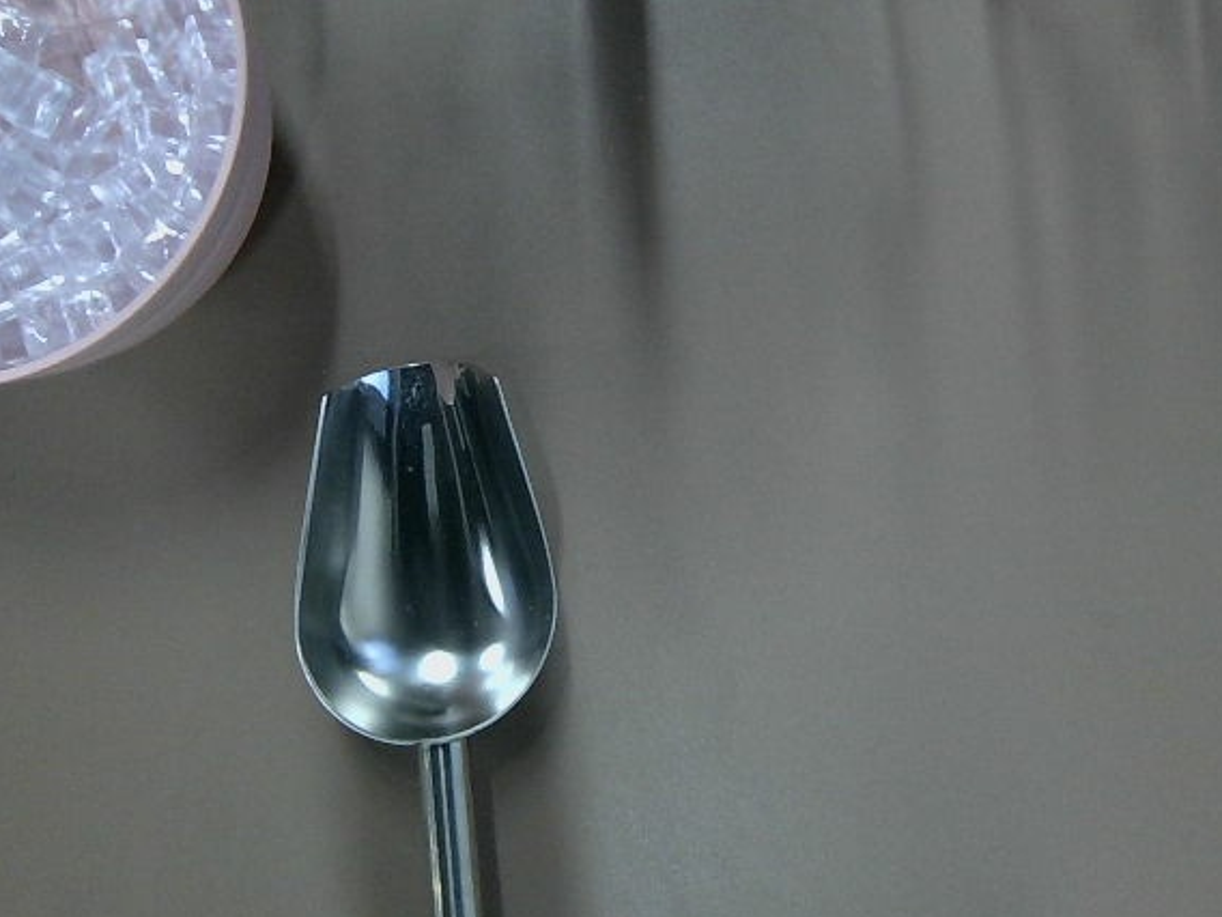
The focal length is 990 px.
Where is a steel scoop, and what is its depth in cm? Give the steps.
Pixel: (427, 573)
Edges: (300, 662), (545, 662)
Size in pixels = 545 - 300 = 245 px
True size ≈ 9.0 cm
Depth = focal length × true size / size in pixels = 990 × 9.0 / 245 = 36.4 cm
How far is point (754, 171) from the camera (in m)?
0.413
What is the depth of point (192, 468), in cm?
41.0
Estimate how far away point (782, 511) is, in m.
0.408
